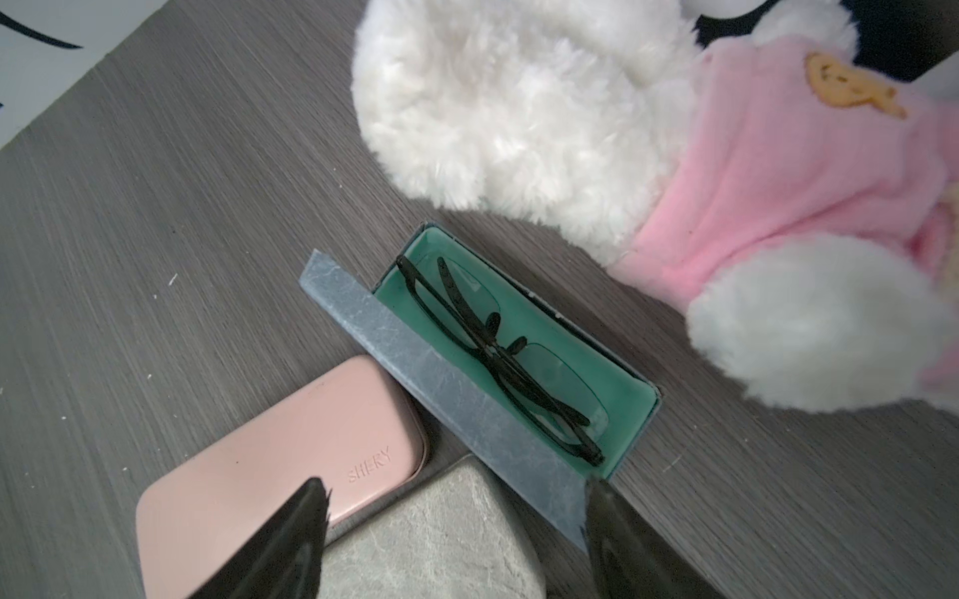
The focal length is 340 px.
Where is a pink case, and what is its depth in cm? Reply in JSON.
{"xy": [341, 433], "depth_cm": 17.6}
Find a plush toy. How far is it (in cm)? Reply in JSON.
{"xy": [744, 171], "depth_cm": 10.5}
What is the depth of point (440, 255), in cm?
20.3
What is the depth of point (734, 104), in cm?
11.0
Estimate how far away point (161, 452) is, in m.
0.231
